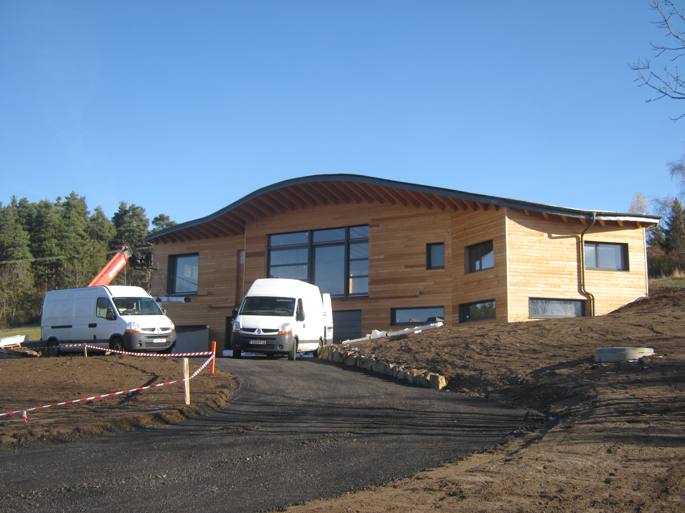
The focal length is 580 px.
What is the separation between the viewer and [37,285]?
57625 mm

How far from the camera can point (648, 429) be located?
20.9 ft

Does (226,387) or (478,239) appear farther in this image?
(478,239)

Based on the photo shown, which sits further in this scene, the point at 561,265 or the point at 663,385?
the point at 561,265

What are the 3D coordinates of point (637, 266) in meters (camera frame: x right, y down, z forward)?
(10.40, 0.34, 20.33)

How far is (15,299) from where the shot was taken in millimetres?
48750

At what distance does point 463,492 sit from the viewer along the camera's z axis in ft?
16.0

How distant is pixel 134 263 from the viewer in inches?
1065

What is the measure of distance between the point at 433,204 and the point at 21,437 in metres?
16.5

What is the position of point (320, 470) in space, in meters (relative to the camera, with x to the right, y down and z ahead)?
(-0.23, 2.26, 6.07)

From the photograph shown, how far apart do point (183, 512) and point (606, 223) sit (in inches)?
742

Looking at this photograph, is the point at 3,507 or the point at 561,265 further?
the point at 561,265

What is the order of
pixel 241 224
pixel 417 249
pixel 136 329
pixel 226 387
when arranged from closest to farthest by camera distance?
1. pixel 226 387
2. pixel 136 329
3. pixel 417 249
4. pixel 241 224

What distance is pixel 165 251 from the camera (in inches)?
1133

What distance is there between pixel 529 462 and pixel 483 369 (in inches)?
248

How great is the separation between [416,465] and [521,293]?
45.5 feet

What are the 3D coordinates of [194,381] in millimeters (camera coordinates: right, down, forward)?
(-3058, 2590, 11891)

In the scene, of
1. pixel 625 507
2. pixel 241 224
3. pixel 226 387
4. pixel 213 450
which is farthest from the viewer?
pixel 241 224

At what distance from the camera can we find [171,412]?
9.19m

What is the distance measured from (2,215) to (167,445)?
73.1 metres

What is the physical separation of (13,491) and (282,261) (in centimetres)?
1970

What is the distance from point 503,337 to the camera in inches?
569

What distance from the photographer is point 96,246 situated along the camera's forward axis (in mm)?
46875
